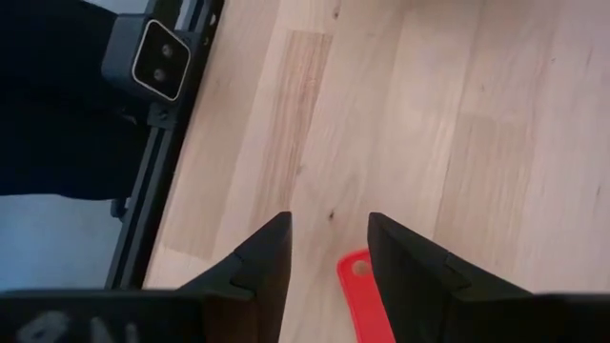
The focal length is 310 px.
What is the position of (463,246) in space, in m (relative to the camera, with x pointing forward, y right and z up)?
(0.178, 0.093, -0.045)

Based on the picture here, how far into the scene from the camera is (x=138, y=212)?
23.1cm

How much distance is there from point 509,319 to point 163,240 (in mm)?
215

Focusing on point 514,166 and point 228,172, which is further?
point 228,172

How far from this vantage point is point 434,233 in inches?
7.16

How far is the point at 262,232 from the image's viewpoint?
0.084 m

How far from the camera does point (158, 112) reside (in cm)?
23.2

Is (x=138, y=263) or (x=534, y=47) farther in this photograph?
(x=138, y=263)

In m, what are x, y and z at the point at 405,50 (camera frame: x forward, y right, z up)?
(0.206, 0.068, 0.080)

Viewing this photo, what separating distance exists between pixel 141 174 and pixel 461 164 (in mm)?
225

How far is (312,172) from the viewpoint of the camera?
202 millimetres

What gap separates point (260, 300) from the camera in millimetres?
54

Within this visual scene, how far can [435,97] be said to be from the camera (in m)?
0.196

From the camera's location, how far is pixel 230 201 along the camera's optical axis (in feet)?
0.691

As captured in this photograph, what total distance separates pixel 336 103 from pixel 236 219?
10.4 cm

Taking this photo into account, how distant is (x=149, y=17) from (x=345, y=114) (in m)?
0.138

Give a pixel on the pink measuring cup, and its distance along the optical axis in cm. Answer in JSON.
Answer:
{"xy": [367, 292], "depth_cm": 18.0}
